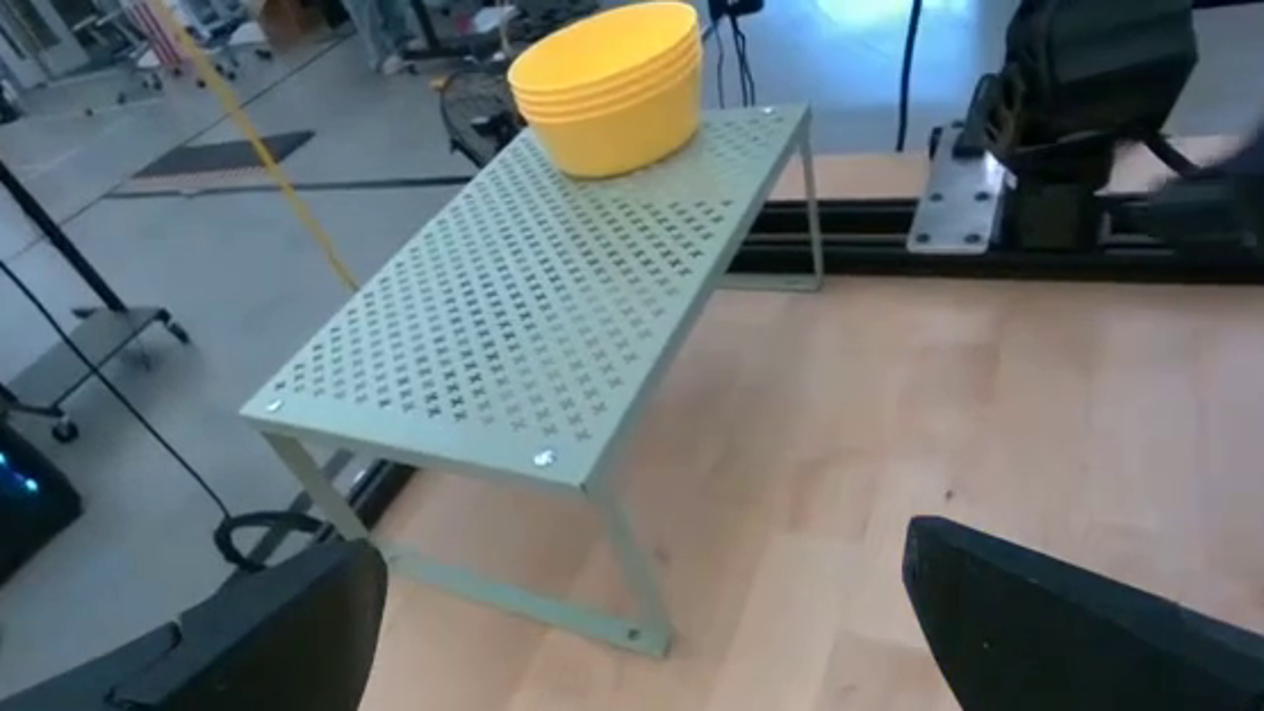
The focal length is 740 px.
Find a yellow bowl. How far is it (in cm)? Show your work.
Position in the image: (606, 144)
Opposite edges: (546, 151), (698, 108)
Size in the image = sqrt((698 - 546)^2 + (151 - 108)^2) = 158 px
Real size: about 9.6 cm
Depth = focal length * real size / size in the image = 740 * 9.6 / 158 = 45.0 cm
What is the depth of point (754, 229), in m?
0.59
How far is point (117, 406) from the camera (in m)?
2.54
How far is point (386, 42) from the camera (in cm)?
468.9
